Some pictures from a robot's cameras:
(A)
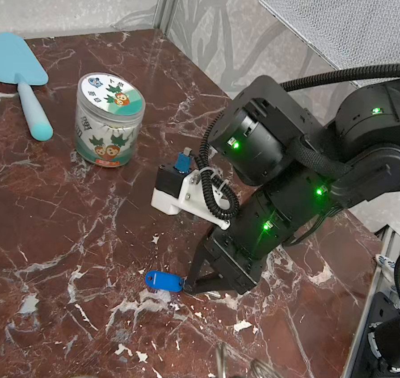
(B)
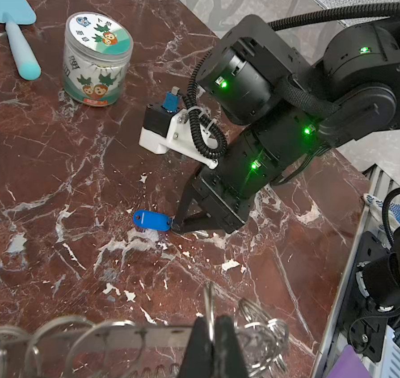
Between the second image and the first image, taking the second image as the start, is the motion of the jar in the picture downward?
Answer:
Yes
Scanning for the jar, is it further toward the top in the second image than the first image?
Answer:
Yes
